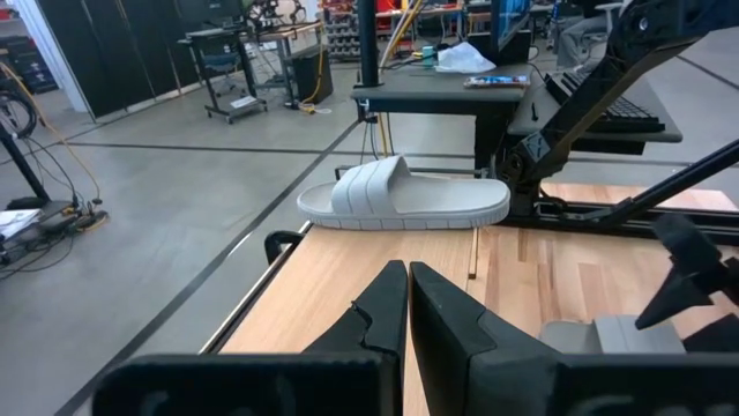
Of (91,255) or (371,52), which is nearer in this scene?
(371,52)

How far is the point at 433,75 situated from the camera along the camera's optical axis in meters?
0.96

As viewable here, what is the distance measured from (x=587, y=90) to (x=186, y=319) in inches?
68.83

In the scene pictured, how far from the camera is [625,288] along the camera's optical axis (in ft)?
1.69

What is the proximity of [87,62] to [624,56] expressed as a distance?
17.932 ft

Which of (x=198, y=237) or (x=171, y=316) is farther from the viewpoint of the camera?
(x=198, y=237)

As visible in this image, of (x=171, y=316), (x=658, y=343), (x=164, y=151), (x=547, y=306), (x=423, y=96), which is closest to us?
(x=658, y=343)

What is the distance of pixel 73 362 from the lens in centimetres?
156.8

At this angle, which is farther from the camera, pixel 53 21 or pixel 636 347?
pixel 53 21

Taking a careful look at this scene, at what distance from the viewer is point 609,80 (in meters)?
0.44

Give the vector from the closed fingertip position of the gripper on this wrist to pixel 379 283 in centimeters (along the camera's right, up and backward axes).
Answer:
(-0.9, 0.2, 2.1)

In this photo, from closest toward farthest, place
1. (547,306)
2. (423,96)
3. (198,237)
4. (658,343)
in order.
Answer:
(658,343) < (547,306) < (423,96) < (198,237)

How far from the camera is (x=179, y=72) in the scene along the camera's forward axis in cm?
489.6

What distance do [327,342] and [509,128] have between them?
82.5 cm

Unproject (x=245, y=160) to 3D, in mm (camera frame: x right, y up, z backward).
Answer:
(-1032, 415, -3027)

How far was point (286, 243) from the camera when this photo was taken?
608 mm

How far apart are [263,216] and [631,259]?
2.03 m

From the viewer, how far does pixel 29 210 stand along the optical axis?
268.9 cm

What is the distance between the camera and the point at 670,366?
35 mm

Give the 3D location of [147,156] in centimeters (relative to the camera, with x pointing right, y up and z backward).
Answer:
(-206.0, 50.0, -339.2)

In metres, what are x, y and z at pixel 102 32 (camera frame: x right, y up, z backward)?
(-3.108, 2.048, -4.250)

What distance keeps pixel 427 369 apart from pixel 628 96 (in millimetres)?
975

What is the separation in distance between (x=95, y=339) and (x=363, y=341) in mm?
2089

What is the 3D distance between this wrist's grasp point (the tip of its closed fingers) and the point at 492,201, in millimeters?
351

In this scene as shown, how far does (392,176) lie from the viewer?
18.11 inches

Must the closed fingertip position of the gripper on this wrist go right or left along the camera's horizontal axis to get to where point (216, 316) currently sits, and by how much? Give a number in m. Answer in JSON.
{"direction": "left", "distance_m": 0.704}

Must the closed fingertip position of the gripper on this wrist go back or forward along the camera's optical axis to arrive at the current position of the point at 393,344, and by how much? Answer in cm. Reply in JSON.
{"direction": "back", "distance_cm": 4.9}
